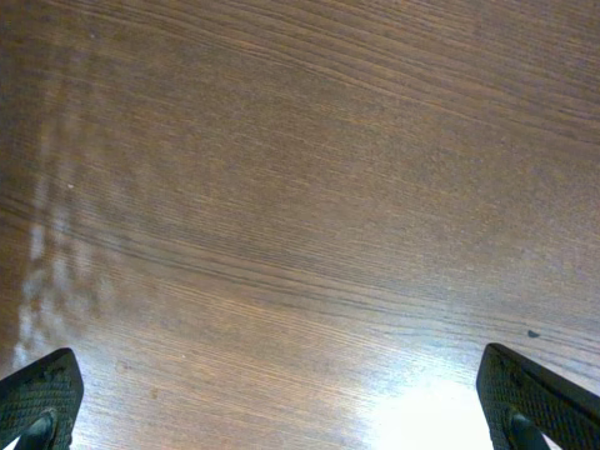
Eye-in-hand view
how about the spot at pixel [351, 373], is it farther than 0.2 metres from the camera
yes

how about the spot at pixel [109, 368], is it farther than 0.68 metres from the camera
no

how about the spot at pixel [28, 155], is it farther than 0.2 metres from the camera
yes

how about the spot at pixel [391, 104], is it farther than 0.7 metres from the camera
no

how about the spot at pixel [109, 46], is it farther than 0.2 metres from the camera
yes

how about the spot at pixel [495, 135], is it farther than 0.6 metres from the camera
no

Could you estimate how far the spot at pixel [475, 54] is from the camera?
0.277 metres

